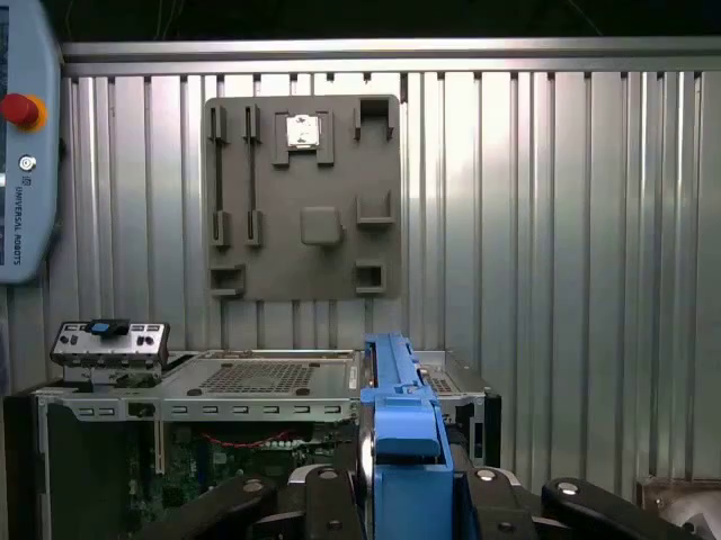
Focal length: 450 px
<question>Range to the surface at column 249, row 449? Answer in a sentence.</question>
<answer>I'd estimate 482 millimeters.</answer>
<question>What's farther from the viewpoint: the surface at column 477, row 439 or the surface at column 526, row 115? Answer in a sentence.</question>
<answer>The surface at column 526, row 115 lies farther out.</answer>
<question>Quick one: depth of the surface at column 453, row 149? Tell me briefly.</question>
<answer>481 millimeters, roughly.</answer>
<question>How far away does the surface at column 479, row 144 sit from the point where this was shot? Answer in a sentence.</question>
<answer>The depth is 481 millimeters.</answer>
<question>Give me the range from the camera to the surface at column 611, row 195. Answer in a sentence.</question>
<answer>Its depth is about 482 millimeters.</answer>
